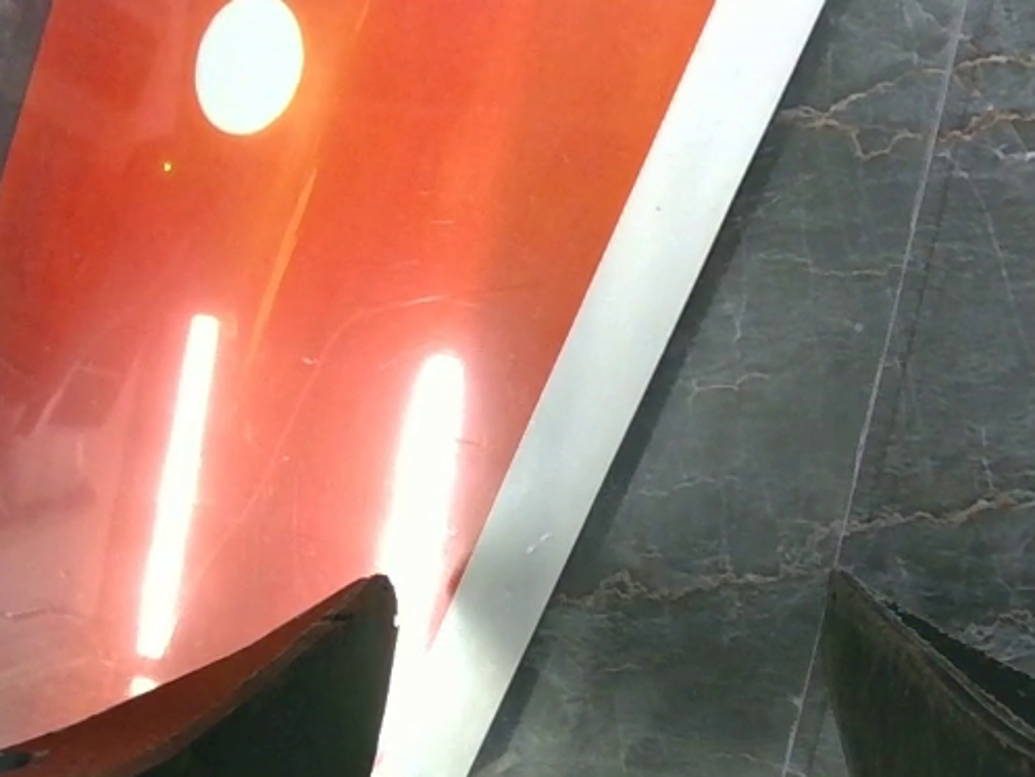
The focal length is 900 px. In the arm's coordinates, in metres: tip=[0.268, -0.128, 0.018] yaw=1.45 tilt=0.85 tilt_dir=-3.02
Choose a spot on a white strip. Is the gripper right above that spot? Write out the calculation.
White strip: pixel (527, 530)
Where the gripper would land: (626, 580)
Gap right in the image ≈ -0.017 m
Gap up in the image ≈ 0.009 m
Image right, in the arm's axes = (cos(yaw), sin(yaw)) = (cos(1.45), sin(1.45)) = (0.121, 0.993)
Image up, in the arm's axes = (-sin(yaw), cos(yaw)) = (-0.993, 0.121)
Move = gap right * image right + gap up * image up = -0.017 * (0.121, 0.993) + 0.009 * (-0.993, 0.121) = (-0.011, -0.016) m
Target = tip + move = (0.268, -0.128) + (-0.011, -0.016) = (0.257, -0.144) m
Length of the move = sqrt((-0.011)^2 + (-0.016)^2) = 0.019 m
Lined up (within 0.02 m)? 0.019 < 0.02, so yes
